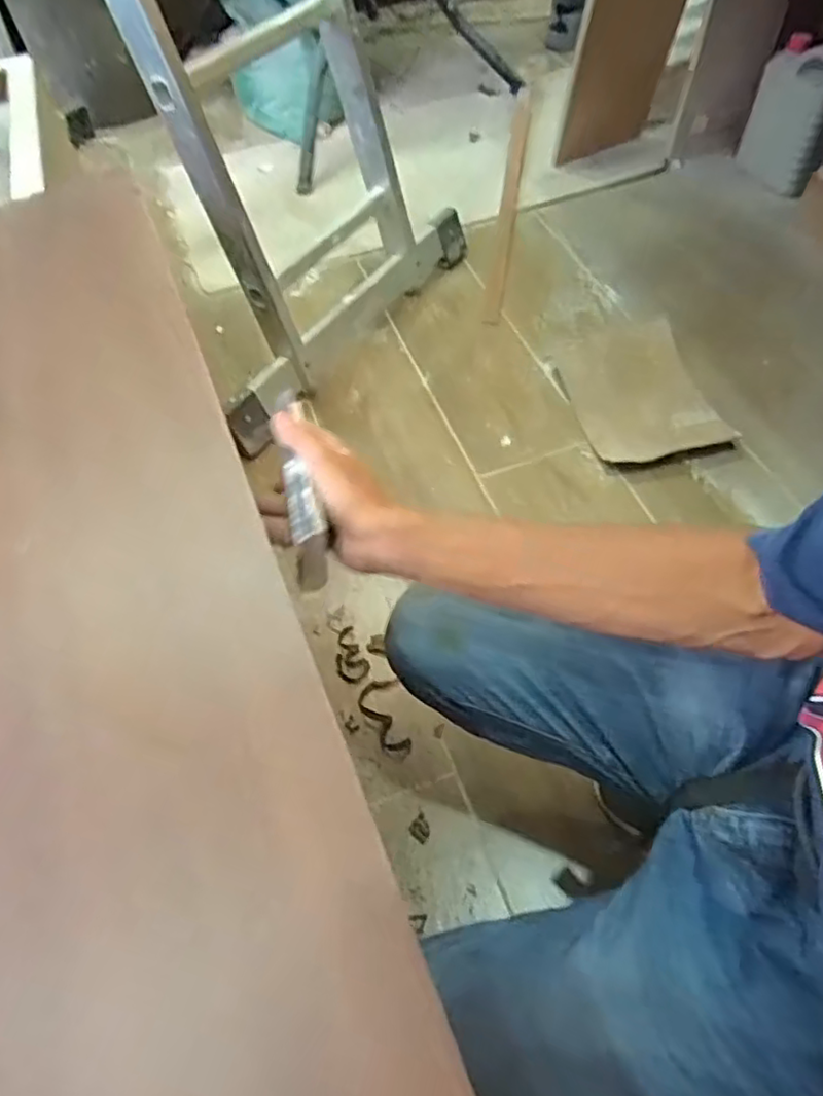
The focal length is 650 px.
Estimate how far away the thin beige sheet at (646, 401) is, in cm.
108.9
